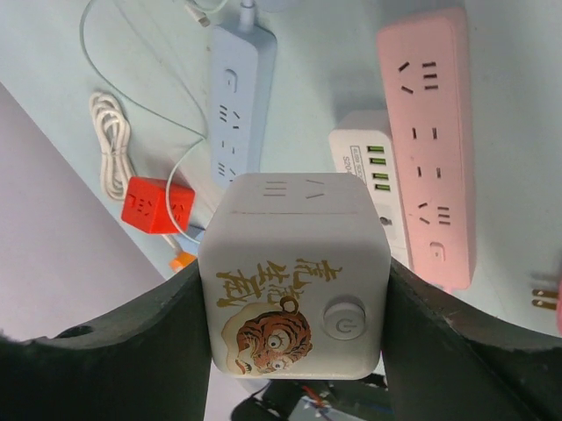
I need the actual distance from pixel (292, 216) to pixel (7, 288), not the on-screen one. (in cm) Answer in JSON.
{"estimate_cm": 79.3}
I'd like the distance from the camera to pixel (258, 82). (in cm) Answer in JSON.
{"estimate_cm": 28.9}
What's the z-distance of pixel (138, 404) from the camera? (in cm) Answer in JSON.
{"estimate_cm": 6.8}
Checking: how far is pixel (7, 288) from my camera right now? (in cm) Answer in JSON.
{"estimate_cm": 70.8}
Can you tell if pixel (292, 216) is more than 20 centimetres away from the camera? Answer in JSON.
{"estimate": false}
